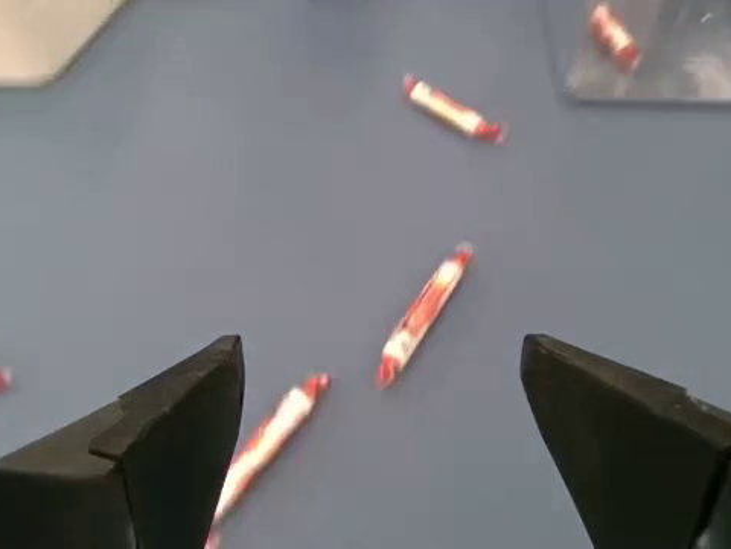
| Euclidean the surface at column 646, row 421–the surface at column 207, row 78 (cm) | 42 |
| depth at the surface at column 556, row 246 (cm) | 28 |
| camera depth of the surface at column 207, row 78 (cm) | 40 |
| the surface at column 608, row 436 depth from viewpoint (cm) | 8 |
